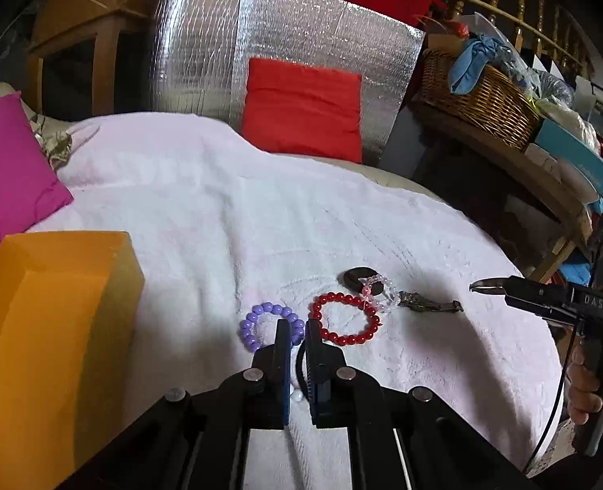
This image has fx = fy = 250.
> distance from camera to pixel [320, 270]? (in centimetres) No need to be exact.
28 centimetres
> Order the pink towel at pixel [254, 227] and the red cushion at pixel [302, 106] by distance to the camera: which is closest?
The pink towel
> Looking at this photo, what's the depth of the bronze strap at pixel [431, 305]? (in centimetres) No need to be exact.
27 centimetres
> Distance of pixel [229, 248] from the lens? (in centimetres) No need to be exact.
28 centimetres
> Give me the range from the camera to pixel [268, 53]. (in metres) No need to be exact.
0.69 metres
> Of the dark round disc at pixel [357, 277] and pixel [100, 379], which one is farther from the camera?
The dark round disc at pixel [357, 277]
